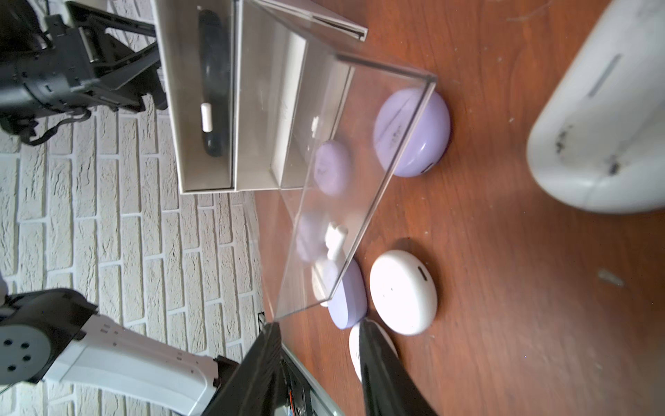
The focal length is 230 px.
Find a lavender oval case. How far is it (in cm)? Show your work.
Position in the image: (347, 305)
Edge pixels: (337, 326), (363, 279)
Apparent size = sqrt((363 - 337)^2 + (326 - 279)^2) = 54 px
True size ≈ 4.3 cm
Distance from the camera = focal length * true size / apparent size = 230 * 4.3 / 54 = 18.3 cm
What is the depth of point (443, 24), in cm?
12.3
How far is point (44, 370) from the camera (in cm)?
24.3
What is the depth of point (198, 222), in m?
0.683
